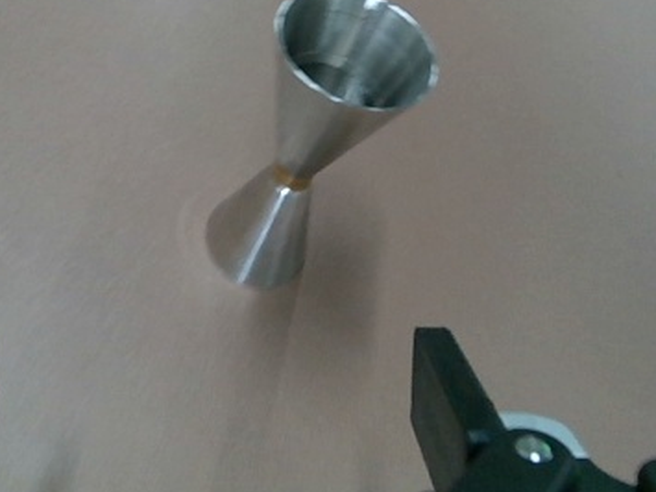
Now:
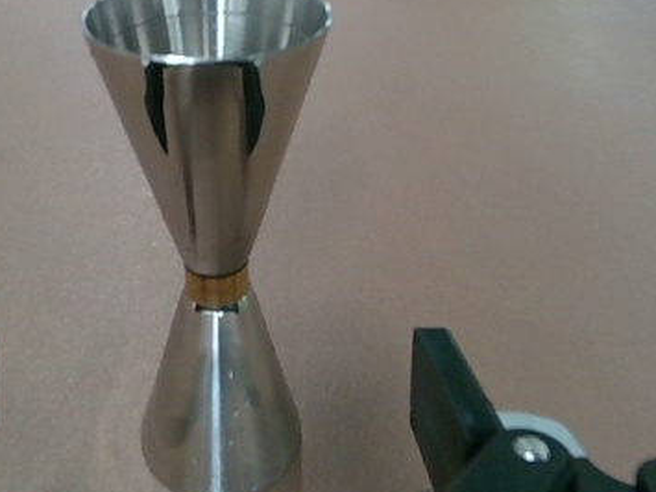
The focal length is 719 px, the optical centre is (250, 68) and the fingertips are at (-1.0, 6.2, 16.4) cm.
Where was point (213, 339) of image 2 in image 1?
[276, 203]
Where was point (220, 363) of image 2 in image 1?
[275, 218]
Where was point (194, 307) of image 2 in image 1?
[272, 182]
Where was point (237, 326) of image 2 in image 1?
[294, 202]
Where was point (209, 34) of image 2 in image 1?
[356, 35]
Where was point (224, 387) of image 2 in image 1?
[272, 230]
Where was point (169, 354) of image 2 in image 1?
[243, 193]
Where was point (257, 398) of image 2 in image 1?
[287, 236]
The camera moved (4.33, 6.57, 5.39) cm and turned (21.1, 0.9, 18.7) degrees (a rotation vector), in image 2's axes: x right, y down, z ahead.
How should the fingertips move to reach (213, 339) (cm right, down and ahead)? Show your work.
In image 1: (276, 203)
Lens distortion: small
With the camera's turn undone = (276, 203) rotated by (-21.1, -0.9, -18.7) degrees = (364, 490)
Parallax in x = 364 - 213 = 151 px
Pixels from centre = 364 - 250 = 114 px
Depth = (focal length × move right - pixels from centre × move ahead) / parallax = (719 × 4.33 - 114 × 5.39) / 151 = (3113.27 - 614.46) / 151 = 2498.81 / 151 = 16.5 cm
Right of the camera = (x - centre x) × depth / focal length = (213 - 250) × 16.5 / 719 = -0.8 cm
Down from the camera = (y - centre y) × depth / focal length = (339 - 68) × 16.5 / 719 = 6.2 cm
Offset = (right, down, depth) - fingertips = (-0.8, 6.2, 16.5) - (-1.0, 6.2, 16.4) = (0.2, 0.0, 0.1) cm
Between the fingers? yes
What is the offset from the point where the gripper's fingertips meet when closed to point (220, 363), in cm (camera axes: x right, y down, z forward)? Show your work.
In image 1: (275, 218)
Lens distortion: small
With the camera's turn undone = (275, 218) rotated by (-21.1, -0.9, -18.7) degrees = (369, 509)
Parallax in x = 369 - 220 = 149 px
Pixels from centre = 369 - 250 = 119 px
Depth = (focal length × move right - pixels from centre × move ahead) / parallax = (719 × 4.33 - 119 × 5.39) / 149 = (3113.27 - 641.41) / 149 = 2471.86 / 149 = 16.6 cm
Right of the camera = (x - centre x) × depth / focal length = (220 - 250) × 16.6 / 719 = -0.7 cm
Down from the camera = (y - centre y) × depth / focal length = (363 - 68) × 16.6 / 719 = 6.8 cm
Offset = (right, down, depth) - fingertips = (-0.7, 6.8, 16.6) - (-1.0, 6.2, 16.4) = (0.3, 0.6, 0.2) cm
Between the fingers? yes
